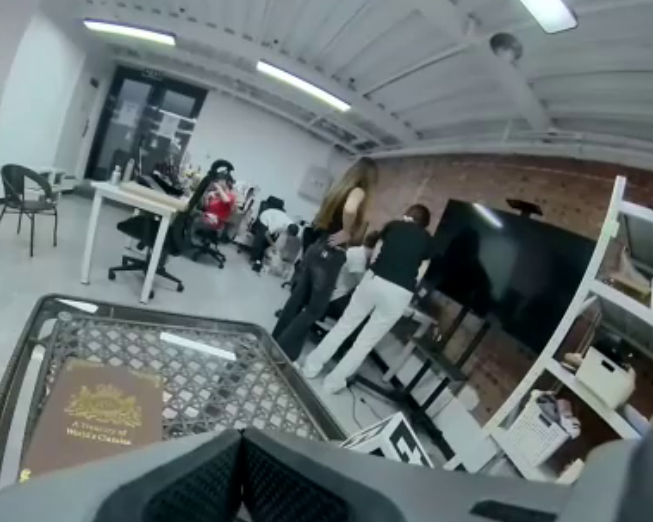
Question: What's the range from the camera to the table seen at x=188, y=357? In meters, please.
Answer: 0.46 meters.

Question: Please tell me the depth of the book seen at x=92, y=417 as seen from the camera. In meters, please.
Answer: 0.18 meters.

Question: Of the spot at x=428, y=416 and the spot at x=73, y=298, which is a longer way from the camera?
Answer: The spot at x=428, y=416.

